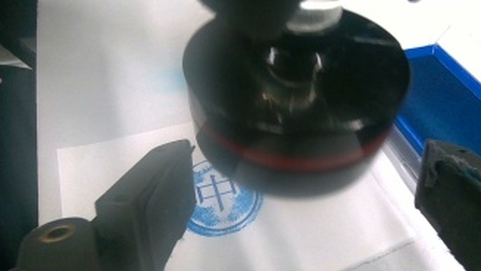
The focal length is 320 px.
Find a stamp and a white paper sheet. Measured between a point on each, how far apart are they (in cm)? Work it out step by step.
Stamp: at (227, 206), depth ~ 15.4 cm
White paper sheet: at (309, 237), depth ~ 15.0 cm
Gap in the image plane ~ 4.2 cm
Depth gap = 15.4 - 15.0 = 0.4 cm
Total distance = sqrt(gap in the image plane**2 + depth gap**2) = sqrt(4.2**2 + 0.4**2) = 4.2 cm
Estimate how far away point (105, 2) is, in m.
0.24
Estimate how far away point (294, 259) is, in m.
0.14
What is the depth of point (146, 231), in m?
0.07
